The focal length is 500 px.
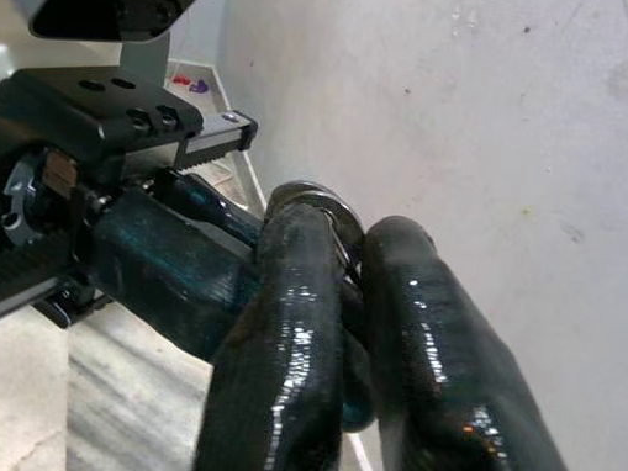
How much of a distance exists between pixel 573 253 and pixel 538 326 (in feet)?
0.33

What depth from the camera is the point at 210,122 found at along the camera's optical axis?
155 mm

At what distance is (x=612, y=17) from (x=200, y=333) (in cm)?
57.3

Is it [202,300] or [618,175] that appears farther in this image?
[618,175]

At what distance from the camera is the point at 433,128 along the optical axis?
2.532 ft

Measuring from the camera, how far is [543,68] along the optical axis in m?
0.58

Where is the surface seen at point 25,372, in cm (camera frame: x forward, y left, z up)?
(97.8, 55.7, -26.5)

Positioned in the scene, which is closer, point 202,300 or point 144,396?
point 202,300

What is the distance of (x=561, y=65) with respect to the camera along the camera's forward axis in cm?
55.8

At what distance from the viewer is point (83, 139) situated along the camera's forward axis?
112mm

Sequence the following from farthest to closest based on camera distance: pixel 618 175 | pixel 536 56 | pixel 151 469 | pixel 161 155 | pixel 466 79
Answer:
pixel 151 469 > pixel 466 79 > pixel 536 56 > pixel 618 175 > pixel 161 155

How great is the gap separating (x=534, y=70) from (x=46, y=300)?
0.62 m

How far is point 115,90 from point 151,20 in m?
0.02

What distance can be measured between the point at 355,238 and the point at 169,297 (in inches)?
1.68

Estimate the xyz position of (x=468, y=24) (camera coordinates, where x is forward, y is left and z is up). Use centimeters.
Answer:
(70.0, -22.1, 30.4)

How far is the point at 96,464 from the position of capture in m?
0.91

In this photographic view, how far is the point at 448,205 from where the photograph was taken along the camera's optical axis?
2.419 ft

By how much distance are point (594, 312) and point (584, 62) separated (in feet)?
0.89

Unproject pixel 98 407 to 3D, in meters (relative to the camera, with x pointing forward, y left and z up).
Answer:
(0.972, 0.414, -0.329)

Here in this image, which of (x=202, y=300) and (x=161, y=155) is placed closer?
(x=202, y=300)

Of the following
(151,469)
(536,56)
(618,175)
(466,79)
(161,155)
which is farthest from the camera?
(151,469)

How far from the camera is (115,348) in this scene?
106.5cm

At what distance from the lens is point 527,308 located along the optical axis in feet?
1.99
